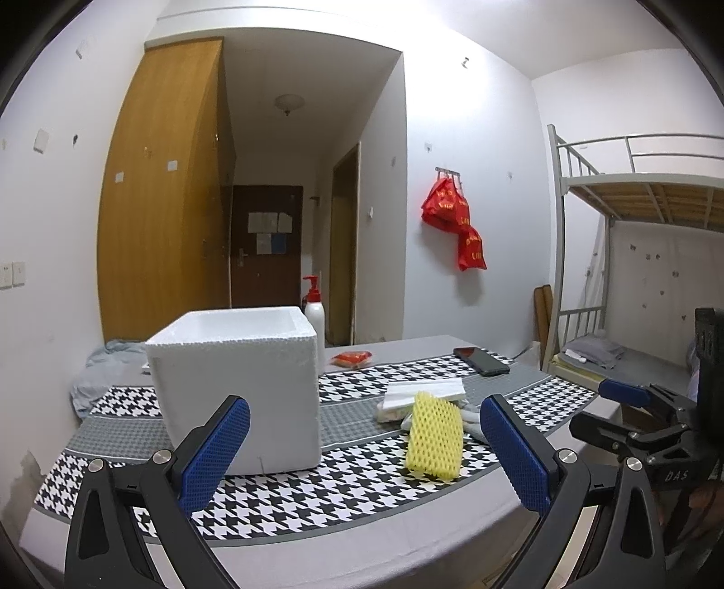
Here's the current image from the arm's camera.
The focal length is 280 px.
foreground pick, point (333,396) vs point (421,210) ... Point (333,396).
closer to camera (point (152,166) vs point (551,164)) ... Point (152,166).
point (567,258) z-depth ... 1.99 m.
